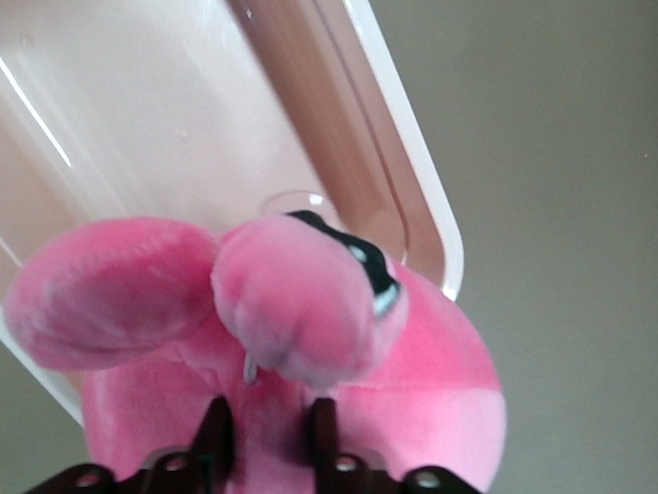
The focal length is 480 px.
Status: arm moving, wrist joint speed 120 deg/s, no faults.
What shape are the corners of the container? Rounded
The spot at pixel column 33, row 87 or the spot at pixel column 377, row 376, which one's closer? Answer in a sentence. The spot at pixel column 377, row 376 sits closer.
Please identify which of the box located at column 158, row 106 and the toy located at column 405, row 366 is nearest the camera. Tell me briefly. Going with the toy.
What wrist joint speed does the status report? 120 deg/s
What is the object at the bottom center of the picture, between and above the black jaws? A pink stuffed toy
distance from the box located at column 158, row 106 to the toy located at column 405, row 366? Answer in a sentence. I'd say 28.0 centimeters.
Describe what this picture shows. A pink plush toy is in front of the gripper's black jaws, with a pale plastic bin with a white rim behind it on a plain grey-green surface.
